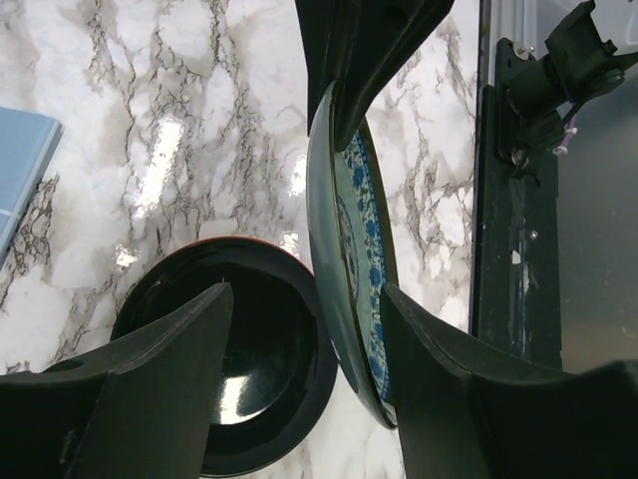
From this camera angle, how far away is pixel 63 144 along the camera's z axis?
273 millimetres

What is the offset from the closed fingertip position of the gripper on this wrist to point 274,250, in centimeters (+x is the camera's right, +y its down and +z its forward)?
(-2.7, -1.4, 13.2)

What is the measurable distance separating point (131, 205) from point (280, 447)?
198 mm

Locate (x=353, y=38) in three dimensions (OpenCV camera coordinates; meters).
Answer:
(0.011, -0.069, 0.129)

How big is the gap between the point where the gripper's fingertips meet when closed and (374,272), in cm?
8.8

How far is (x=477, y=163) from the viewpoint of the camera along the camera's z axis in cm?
46.0

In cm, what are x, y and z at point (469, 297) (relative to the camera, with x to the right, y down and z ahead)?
(15.2, 5.5, 40.3)

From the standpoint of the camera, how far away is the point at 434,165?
1.405ft

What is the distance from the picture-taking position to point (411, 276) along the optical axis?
1.236ft

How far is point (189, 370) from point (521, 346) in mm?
406

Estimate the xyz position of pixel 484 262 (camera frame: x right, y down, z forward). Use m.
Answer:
(0.179, 0.020, 0.426)

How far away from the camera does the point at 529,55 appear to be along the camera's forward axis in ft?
1.824

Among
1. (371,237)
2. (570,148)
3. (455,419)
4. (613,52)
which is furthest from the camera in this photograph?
(570,148)

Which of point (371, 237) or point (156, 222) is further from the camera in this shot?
point (156, 222)

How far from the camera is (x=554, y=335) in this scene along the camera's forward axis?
0.440m

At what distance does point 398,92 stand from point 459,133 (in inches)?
3.54

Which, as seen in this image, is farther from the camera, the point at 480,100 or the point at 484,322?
the point at 480,100

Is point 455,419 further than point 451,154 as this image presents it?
No

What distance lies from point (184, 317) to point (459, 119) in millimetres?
444

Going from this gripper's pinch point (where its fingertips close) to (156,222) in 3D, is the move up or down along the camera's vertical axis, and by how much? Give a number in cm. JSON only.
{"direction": "up", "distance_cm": 3.5}

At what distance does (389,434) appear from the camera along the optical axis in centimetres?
32.7

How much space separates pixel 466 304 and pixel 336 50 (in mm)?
324

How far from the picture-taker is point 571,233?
1.652 feet

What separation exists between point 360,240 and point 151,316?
0.453ft

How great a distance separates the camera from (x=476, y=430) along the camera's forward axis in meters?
0.060

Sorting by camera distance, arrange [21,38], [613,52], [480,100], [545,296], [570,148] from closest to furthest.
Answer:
1. [21,38]
2. [613,52]
3. [545,296]
4. [480,100]
5. [570,148]

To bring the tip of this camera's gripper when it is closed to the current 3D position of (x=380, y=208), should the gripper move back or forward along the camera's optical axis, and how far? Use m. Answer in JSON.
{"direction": "forward", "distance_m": 0.092}
